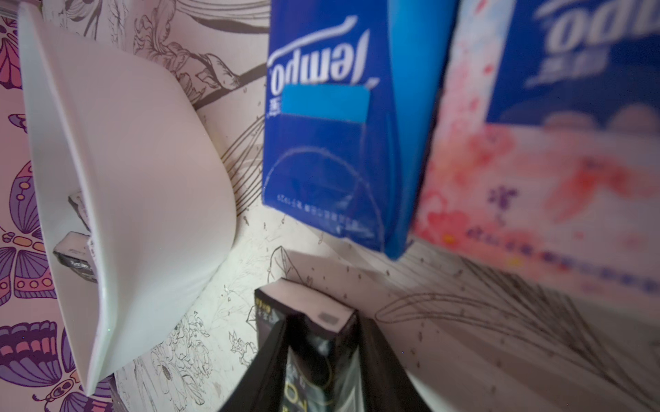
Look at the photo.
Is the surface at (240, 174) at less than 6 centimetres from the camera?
no
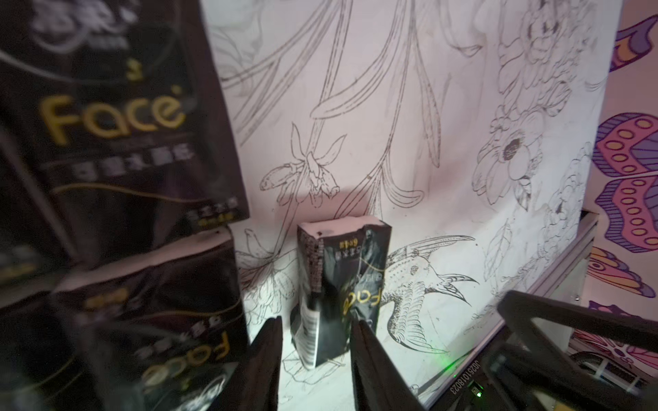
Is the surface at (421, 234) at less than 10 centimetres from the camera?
no
